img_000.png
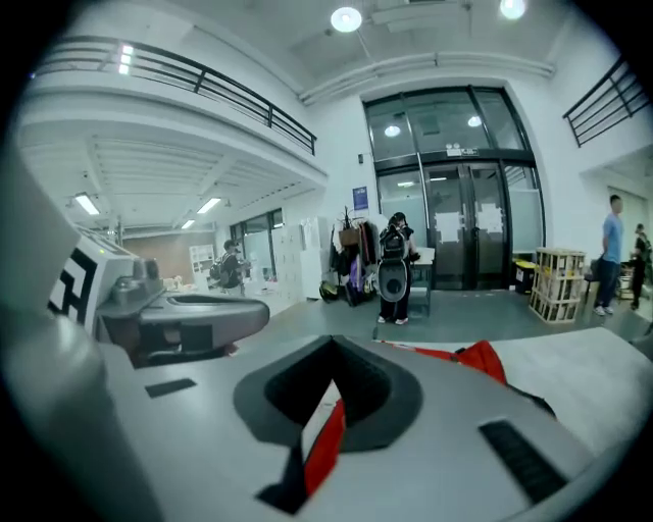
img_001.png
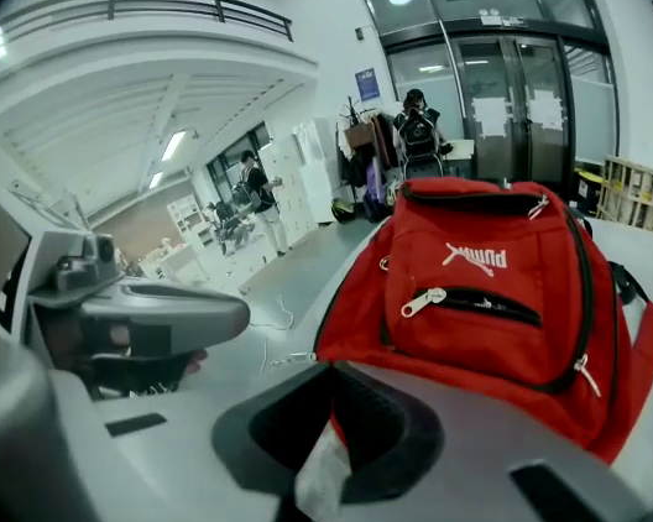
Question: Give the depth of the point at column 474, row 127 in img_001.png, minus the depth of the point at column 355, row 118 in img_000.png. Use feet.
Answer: -2.5 feet

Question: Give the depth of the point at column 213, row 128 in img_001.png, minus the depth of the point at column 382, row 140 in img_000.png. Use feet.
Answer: 2.0 feet

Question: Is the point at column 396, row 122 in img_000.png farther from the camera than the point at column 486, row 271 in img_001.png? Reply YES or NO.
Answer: YES

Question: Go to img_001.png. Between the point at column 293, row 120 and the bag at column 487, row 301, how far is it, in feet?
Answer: 12.3 feet

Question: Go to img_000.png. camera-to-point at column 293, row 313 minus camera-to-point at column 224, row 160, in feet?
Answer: 2.8 feet

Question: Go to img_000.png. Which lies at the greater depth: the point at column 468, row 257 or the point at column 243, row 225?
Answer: the point at column 243, row 225

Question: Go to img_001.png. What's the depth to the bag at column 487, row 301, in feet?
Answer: 0.4 feet

